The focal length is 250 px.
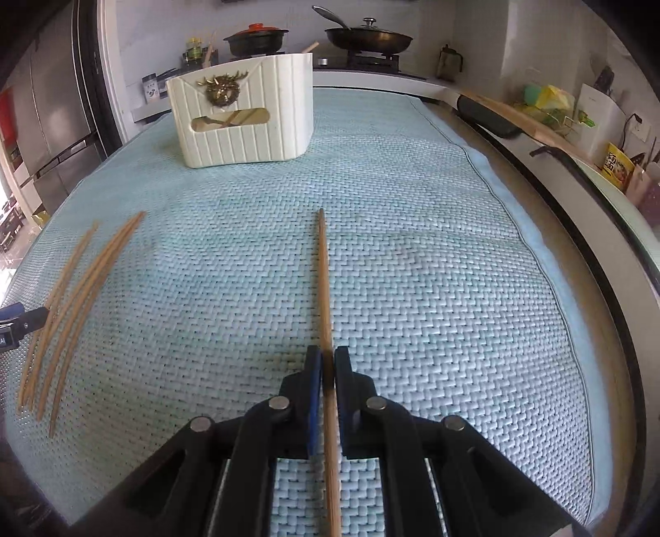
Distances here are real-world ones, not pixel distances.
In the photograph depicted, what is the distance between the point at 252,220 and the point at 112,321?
14.0cm

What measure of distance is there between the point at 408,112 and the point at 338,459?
596mm

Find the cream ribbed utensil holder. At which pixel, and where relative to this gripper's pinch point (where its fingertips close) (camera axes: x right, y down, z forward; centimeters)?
(243,119), offset (-8.9, -21.3, 8.9)

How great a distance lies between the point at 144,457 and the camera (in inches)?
3.44

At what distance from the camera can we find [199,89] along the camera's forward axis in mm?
180

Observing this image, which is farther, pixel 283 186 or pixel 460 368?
pixel 283 186

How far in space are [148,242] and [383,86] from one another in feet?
2.301

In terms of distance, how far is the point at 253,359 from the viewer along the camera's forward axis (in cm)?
12.9

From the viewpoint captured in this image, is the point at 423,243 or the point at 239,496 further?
the point at 423,243

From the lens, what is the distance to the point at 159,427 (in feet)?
0.328

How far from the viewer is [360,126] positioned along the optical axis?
1.130 feet

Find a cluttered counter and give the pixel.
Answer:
(577, 123)

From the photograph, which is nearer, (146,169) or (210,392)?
(210,392)

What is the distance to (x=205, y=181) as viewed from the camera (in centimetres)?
24.0

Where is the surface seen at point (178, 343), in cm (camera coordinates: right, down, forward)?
(-8.9, 3.5, 13.2)

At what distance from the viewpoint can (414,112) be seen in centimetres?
44.2

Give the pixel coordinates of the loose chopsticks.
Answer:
[82,288]

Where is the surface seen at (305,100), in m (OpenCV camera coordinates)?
(-0.023, -0.208, 0.230)

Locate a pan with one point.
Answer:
[367,39]

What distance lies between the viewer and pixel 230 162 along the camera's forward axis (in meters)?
0.259

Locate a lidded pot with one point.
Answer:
(256, 37)

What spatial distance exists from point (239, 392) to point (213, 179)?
0.225m
